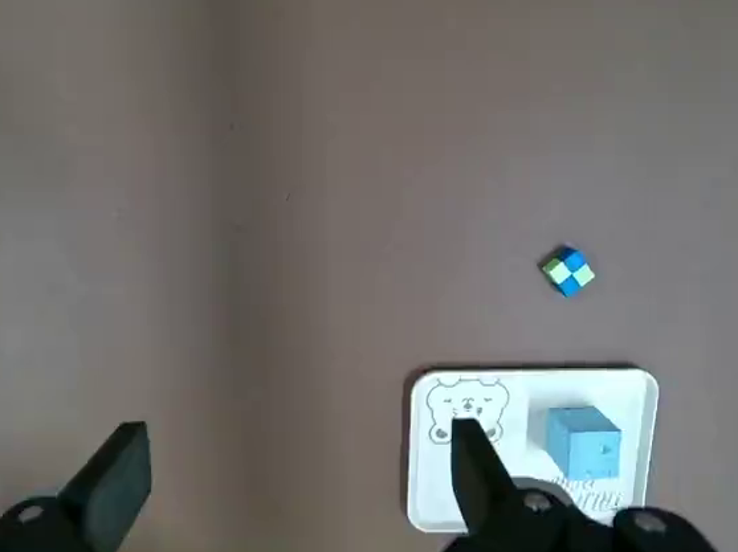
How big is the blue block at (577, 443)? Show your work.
True span ≈ 8.3 cm
Endpoints: (546, 443), (620, 443)
Span in the image = 620 − 546 = 74 px
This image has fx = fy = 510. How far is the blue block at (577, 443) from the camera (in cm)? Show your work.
Depth = focal length × true span / span in the image = 510 × 8.3 / 74 = 57.2 cm
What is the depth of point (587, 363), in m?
0.634
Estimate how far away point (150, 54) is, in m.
0.558
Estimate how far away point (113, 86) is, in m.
0.562
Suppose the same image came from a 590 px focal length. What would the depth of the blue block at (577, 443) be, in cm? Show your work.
Depth = focal length × true span / span in the image = 590 × 8.3 / 74 = 66.2 cm
